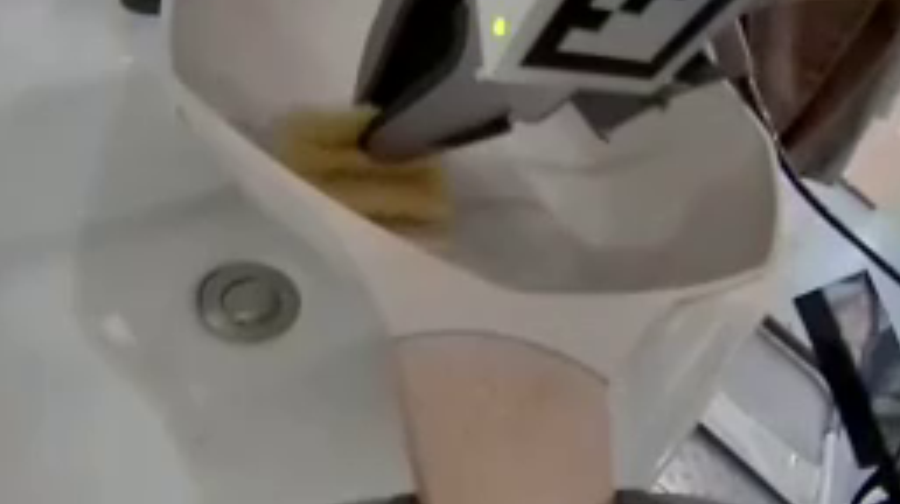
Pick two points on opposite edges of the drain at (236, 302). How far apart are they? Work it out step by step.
Actual span: about 6.0 cm
Opposite edges: (197, 302), (299, 302)
Apparent span = 299 - 197 = 102 px
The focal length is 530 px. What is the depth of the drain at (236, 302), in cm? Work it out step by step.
Depth = focal length * actual span / apparent span = 530 * 6.0 / 102 = 31.2 cm
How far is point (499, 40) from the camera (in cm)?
13.3
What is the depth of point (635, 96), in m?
0.184
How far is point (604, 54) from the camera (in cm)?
14.3
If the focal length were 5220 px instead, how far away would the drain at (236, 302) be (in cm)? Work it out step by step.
Depth = focal length * actual span / apparent span = 5220 * 6.0 / 102 = 307.1 cm
